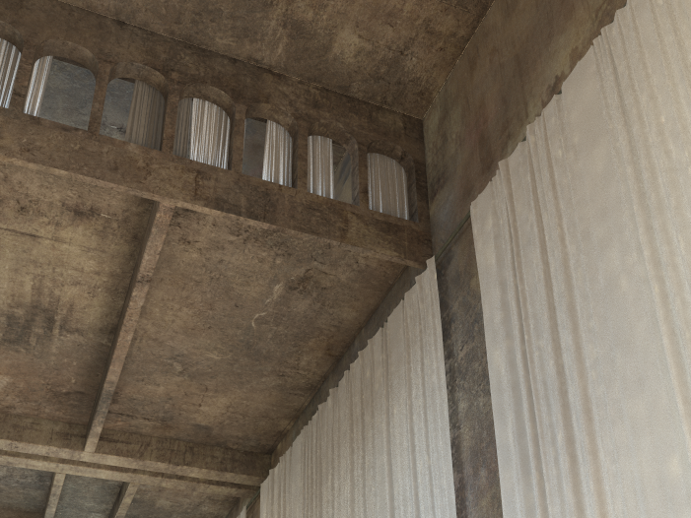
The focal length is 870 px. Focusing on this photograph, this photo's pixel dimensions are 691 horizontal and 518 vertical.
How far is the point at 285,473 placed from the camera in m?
15.5

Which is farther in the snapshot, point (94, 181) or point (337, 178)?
point (337, 178)

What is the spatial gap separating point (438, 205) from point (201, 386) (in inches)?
225

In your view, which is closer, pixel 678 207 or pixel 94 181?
pixel 678 207

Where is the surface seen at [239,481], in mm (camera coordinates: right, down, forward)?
(-2164, 4438, 17082)

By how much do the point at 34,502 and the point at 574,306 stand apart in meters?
15.2

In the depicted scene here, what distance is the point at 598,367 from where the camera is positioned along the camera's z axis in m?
7.42

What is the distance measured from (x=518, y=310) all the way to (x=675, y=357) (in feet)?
8.37

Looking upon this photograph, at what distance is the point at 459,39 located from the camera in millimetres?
12459

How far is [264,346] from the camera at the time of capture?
1425cm

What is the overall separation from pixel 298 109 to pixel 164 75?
1829 millimetres

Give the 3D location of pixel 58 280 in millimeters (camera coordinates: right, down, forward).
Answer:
(-4144, 328, 12868)

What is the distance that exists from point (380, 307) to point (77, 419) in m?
6.59

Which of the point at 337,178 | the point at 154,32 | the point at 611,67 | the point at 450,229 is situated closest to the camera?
the point at 611,67

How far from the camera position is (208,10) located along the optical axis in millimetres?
12114

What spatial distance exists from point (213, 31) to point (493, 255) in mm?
5153

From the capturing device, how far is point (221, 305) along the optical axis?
13.4 metres

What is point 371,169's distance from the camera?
1294cm

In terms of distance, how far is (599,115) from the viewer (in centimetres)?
847

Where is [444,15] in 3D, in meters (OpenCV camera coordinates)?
(1.31, -3.15, 12.17)

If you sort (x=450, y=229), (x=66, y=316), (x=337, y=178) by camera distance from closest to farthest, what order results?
(x=450, y=229)
(x=66, y=316)
(x=337, y=178)

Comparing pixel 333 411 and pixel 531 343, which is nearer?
pixel 531 343

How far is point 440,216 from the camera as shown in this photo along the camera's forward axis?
39.3 ft
